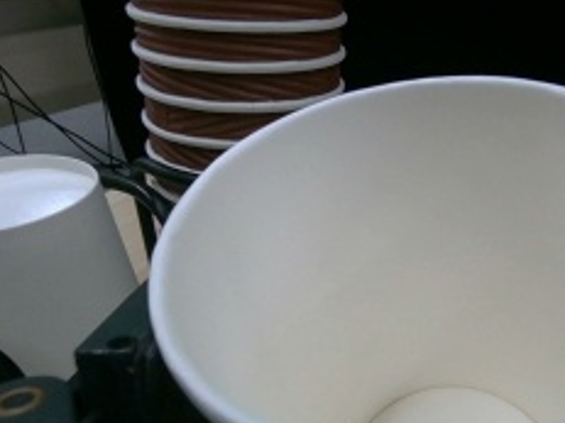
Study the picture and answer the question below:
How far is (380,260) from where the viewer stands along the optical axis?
116mm

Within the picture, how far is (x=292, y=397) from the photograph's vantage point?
0.101 metres

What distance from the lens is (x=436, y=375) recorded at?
0.136 meters

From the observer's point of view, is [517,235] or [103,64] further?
[103,64]

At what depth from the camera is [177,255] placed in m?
0.081

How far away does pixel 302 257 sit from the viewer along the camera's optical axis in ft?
0.339

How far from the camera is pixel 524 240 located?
3.88 inches

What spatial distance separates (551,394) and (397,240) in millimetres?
48

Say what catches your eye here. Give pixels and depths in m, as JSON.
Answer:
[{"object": "cup", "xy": [443, 265], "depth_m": 0.116}]

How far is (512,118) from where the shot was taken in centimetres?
9.0

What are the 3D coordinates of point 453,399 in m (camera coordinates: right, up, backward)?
(0.045, -0.050, -0.134)

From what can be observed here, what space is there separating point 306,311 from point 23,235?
93mm

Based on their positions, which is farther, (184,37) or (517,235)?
(184,37)

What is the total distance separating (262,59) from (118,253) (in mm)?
85

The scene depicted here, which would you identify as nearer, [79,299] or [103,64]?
[79,299]

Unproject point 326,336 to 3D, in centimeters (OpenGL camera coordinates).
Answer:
(1.0, -2.7, -11.3)

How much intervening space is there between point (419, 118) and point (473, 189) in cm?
1.8

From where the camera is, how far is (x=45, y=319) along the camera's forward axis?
0.170 metres
